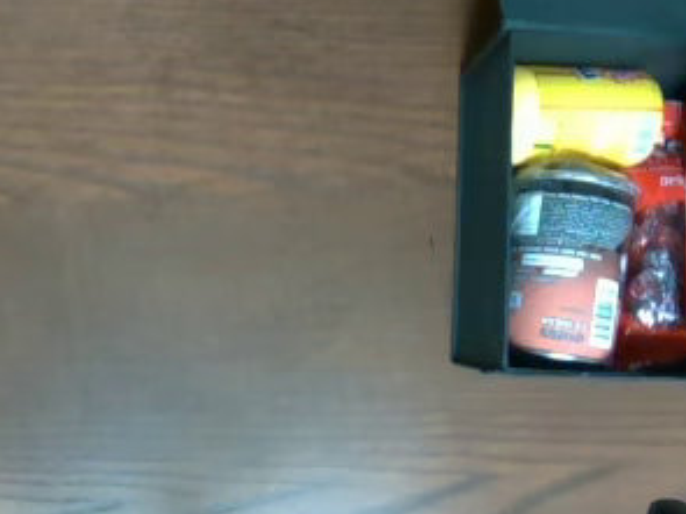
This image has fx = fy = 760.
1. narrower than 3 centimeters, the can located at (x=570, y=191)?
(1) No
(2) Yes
1
